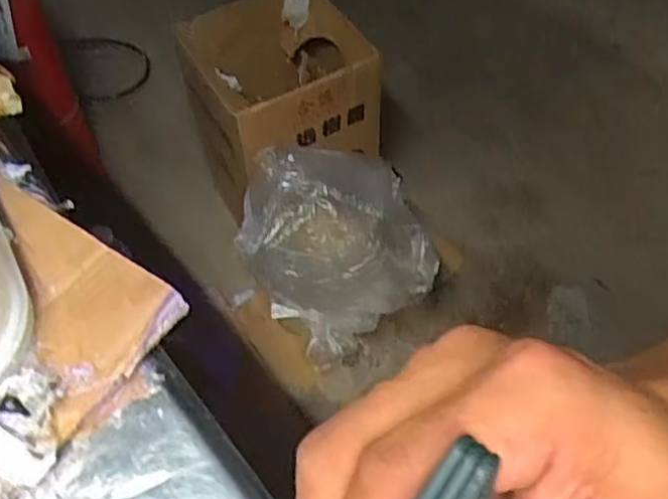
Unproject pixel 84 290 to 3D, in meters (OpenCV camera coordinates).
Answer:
(-0.128, 0.021, 0.350)

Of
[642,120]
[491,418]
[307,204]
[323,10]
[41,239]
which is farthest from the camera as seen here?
[642,120]

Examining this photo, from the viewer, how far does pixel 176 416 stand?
31.2 centimetres

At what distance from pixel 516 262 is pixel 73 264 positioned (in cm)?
94.4

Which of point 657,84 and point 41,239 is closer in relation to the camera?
point 41,239

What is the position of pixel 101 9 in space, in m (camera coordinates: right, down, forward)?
(-0.524, -0.541, 1.531)

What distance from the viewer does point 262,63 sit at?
133.8 centimetres

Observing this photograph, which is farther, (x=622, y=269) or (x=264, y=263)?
(x=622, y=269)

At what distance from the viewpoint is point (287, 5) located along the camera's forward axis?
119.4cm

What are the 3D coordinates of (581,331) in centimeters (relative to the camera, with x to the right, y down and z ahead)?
(45.6, 15.1, 125.1)

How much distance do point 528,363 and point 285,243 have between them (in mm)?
742

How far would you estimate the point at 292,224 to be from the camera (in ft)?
2.906

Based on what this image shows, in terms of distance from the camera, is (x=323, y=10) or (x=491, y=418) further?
(x=323, y=10)

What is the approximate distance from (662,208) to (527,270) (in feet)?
1.084

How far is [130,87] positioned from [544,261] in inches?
40.38

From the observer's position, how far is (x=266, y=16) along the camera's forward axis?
1.224 m

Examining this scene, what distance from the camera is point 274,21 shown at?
4.086 feet

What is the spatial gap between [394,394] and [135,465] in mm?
176

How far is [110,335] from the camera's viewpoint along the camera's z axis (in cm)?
33.0

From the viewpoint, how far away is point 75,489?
297 millimetres

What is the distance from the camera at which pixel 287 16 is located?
1.219 metres

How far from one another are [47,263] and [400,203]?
0.758m

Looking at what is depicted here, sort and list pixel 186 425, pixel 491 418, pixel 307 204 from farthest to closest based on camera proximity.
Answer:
pixel 307 204, pixel 186 425, pixel 491 418
